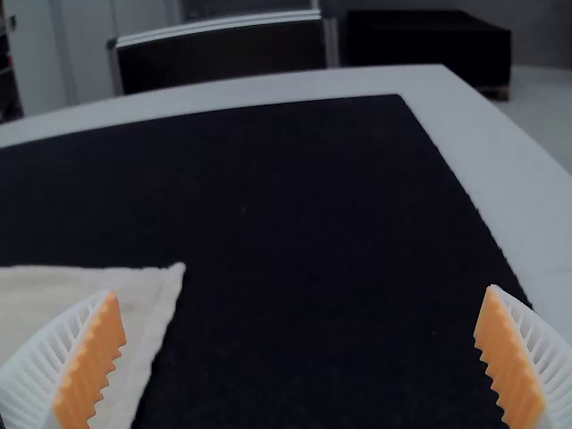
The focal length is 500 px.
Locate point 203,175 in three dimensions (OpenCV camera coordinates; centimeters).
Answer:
(-11.3, -6.1, 62.2)

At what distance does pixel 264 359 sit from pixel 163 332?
0.089m

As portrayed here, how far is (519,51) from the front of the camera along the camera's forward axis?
12.271 ft

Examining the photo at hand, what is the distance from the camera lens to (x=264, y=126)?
0.755 meters

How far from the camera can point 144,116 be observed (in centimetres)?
90.2

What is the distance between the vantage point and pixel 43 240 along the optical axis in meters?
0.519

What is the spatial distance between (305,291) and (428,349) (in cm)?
12.0

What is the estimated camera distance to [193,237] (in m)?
0.499

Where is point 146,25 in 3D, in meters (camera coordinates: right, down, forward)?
(-1.071, -1.451, 3.204)

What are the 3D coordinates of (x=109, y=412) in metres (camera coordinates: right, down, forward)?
(-0.132, 0.136, 0.310)

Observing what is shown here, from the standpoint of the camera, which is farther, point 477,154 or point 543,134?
point 543,134

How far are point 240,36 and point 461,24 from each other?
2.060m

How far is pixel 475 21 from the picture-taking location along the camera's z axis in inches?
120.29

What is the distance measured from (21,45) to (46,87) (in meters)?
0.454

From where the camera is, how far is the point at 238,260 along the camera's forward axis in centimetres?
46.0

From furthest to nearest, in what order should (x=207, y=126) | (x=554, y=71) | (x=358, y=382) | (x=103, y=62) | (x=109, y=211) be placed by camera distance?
(x=554, y=71), (x=103, y=62), (x=207, y=126), (x=109, y=211), (x=358, y=382)

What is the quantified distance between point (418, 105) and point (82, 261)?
0.611m

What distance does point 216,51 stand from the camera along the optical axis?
5.067 ft

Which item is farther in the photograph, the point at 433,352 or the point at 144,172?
the point at 144,172

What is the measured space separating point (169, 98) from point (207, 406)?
2.648 feet

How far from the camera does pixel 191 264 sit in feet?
1.506

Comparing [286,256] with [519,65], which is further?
[519,65]

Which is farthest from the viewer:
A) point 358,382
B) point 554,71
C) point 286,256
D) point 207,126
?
point 554,71
